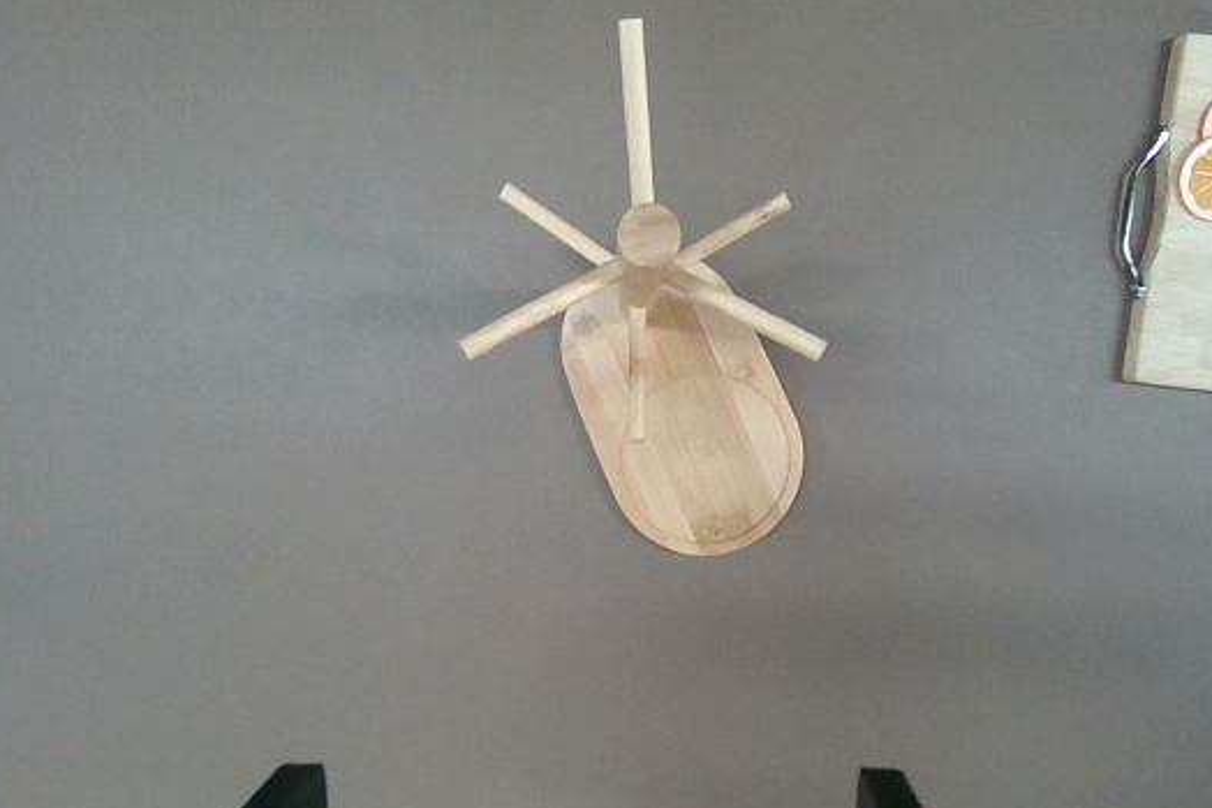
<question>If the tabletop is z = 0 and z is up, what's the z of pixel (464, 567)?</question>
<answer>0 millimetres</answer>
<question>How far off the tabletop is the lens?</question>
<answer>635 millimetres</answer>
